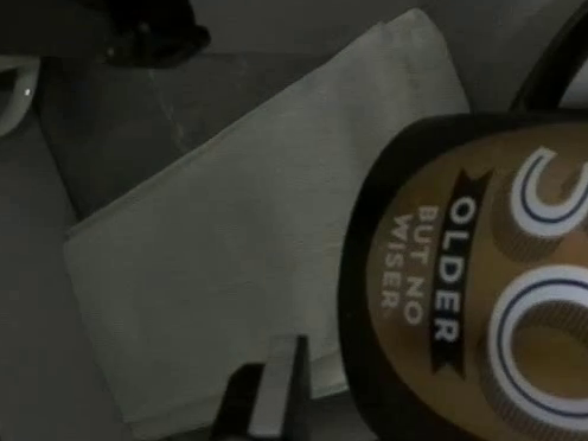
Question: Let me know the depth of the black mug @ (x=557, y=298). Tell me briefly.
Answer: I'd say 14.3cm.

Question: Which is nearer in depth, the spot at pixel (x=458, y=238) or the spot at pixel (x=292, y=30)? Tell me briefly.
Answer: That would be the spot at pixel (x=458, y=238).

Question: distance from camera to the spot at pixel (x=410, y=433)? Tell me briefly.
Answer: Around 17.5cm.

Question: Compute the depth difference, the spot at pixel (x=107, y=221) minus the spot at pixel (x=165, y=50). Tell me briefly.
Answer: My estimate is 18.7cm.

